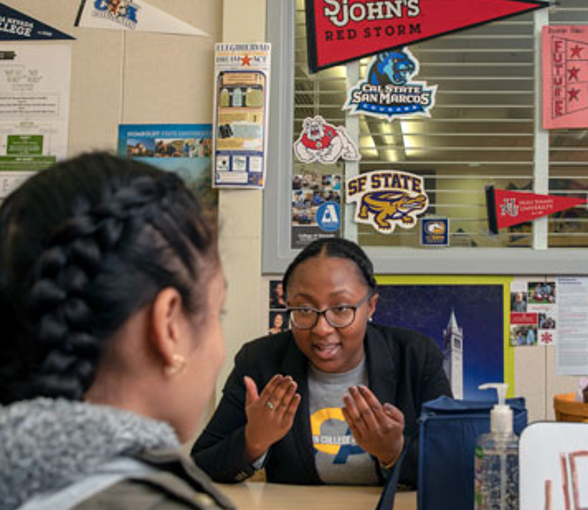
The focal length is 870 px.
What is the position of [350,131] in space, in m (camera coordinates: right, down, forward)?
(0.19, -0.41, 2.84)

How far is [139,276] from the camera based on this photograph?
0.77 metres

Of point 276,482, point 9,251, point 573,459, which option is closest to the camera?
point 9,251

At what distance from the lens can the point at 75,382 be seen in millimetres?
739

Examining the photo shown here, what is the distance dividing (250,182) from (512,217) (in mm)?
852

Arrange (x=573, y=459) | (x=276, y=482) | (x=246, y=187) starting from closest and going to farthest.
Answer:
(x=573, y=459) → (x=276, y=482) → (x=246, y=187)

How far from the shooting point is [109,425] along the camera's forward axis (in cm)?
69

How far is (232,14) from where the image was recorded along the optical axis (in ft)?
9.21

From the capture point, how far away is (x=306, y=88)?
2870 millimetres

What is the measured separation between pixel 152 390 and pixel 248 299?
1.96 metres

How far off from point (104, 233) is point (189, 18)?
2.25 m

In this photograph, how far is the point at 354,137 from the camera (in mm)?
2842

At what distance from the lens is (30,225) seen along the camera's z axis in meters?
0.76

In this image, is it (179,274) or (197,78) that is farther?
(197,78)

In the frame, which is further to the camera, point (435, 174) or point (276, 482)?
point (435, 174)

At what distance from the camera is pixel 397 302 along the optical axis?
2737 millimetres

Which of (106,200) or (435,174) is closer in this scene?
(106,200)

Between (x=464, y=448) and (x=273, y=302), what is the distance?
53.4 inches

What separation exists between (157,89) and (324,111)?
1.79ft

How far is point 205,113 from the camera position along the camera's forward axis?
2.82 metres

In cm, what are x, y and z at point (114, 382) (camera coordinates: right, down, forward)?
(-16, 11, 78)

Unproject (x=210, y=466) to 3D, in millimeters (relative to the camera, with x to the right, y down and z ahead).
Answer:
(-180, 461, 1933)

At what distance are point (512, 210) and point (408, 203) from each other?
13.3 inches
